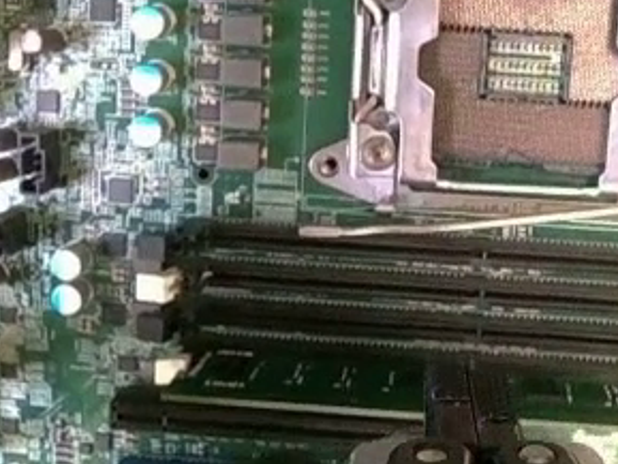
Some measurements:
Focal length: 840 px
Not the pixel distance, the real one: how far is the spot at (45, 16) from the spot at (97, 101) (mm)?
25mm

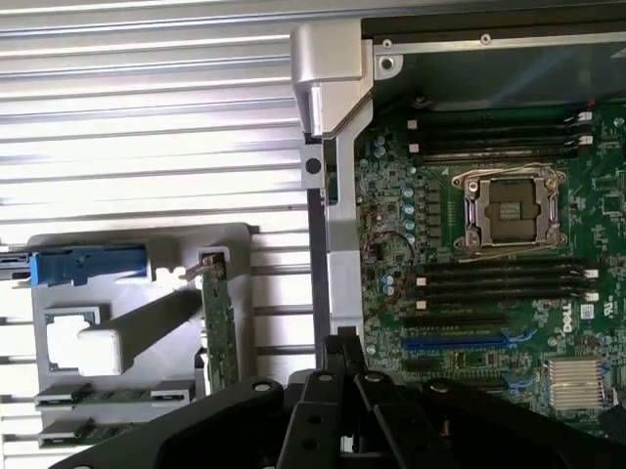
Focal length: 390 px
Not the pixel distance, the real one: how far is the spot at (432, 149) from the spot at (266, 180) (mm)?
155mm

